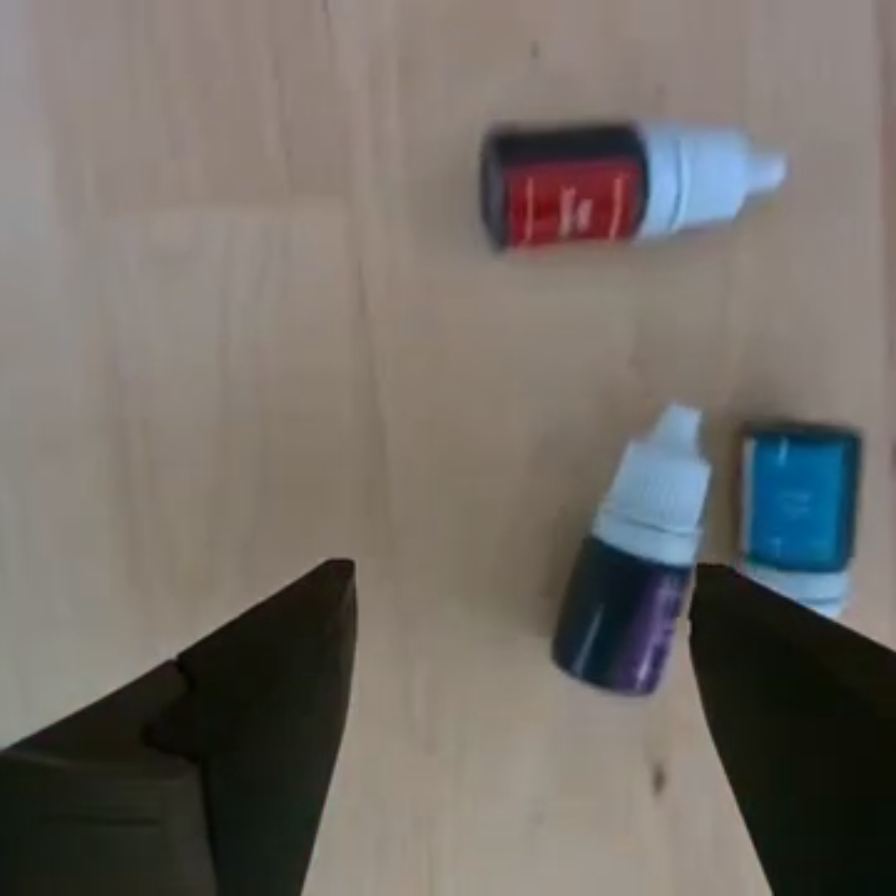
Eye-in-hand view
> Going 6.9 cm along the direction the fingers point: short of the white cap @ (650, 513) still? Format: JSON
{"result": false}
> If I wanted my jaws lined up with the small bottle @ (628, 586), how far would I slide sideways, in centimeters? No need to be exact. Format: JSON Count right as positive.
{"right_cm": 2}
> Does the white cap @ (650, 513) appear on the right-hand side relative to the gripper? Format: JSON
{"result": true}
